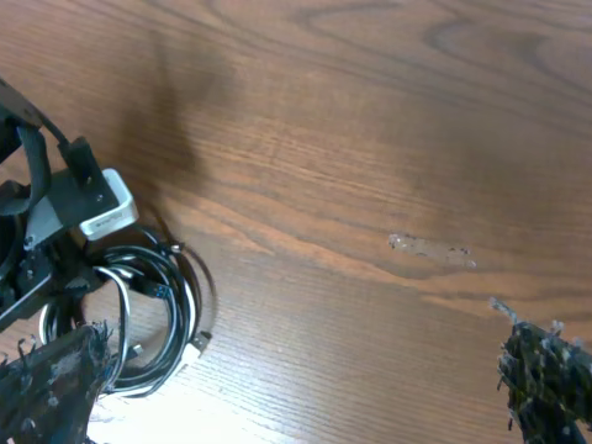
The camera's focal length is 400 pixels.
Looking through the camera, the spot at (501, 105) is about 38.8cm away.
The range from the camera to the spot at (284, 89) is 40.6cm.
The distance from the camera to the spot at (484, 21) is 40.5cm.
